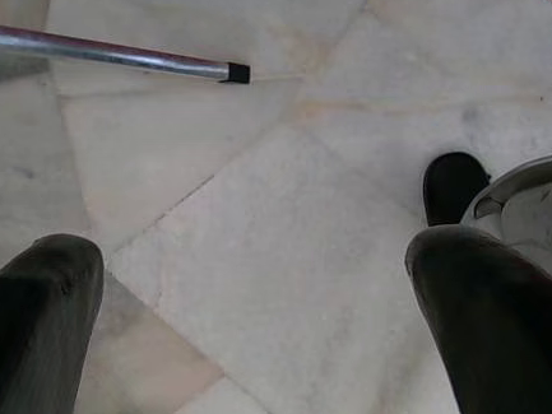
### Point to the marble floor.
(301,306)

### Along the viewing direction, how far away is the surface at (209,342) (centimeters)? Round it. Write numbers in words.
sixty-eight centimetres

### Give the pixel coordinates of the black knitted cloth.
no black knitted cloth visible

### Would you say the surface at (254,385) lies more than 40 centimetres from where the camera is?
yep

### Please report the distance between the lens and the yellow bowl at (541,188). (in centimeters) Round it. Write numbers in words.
not in view

### what depth is the thin metal rod at
(in centimeters) Round it. Write numbers in words.
forty-seven centimetres

